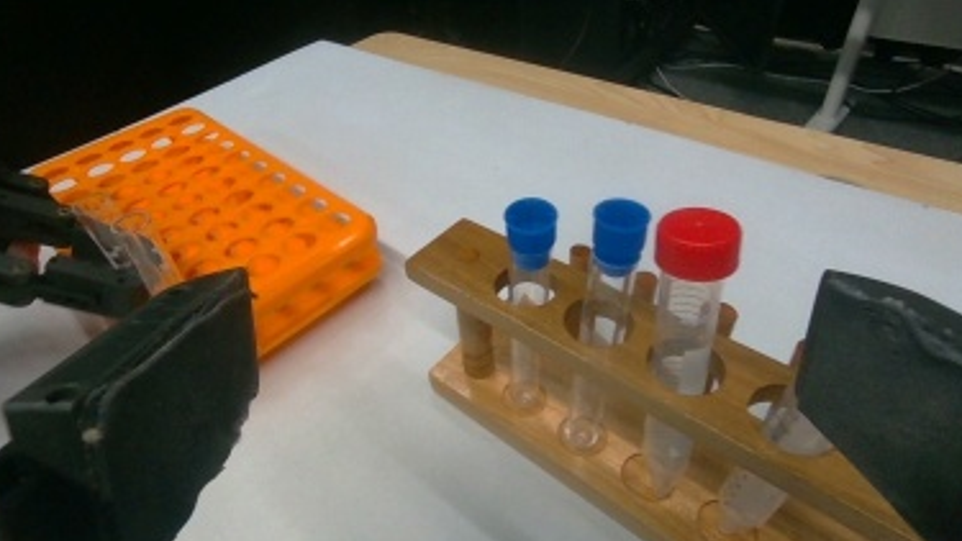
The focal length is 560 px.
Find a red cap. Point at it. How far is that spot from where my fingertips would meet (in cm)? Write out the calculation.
Where the fingertips would meet: pixel (512, 290), depth ≈ 11.2 cm
Red cap: pixel (699, 239), depth ≈ 13.7 cm
Ahead = object depth - fingertip depth = 13.7 - 11.2 = 2.5 cm
Right of the fingertips ≈ 4.8 cm
Down from the fingertips ≈ -1.1 cm
Distance = √(ahead² + right² + down²) = √(2.5² + 4.8² + (-1.1)²) = 5.5 cm
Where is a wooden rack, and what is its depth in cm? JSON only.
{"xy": [878, 539], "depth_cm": 13.4}
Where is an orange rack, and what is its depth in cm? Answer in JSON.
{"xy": [239, 214], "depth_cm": 31.5}
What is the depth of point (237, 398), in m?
0.08
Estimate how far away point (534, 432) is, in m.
0.23
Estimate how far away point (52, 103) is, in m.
0.96
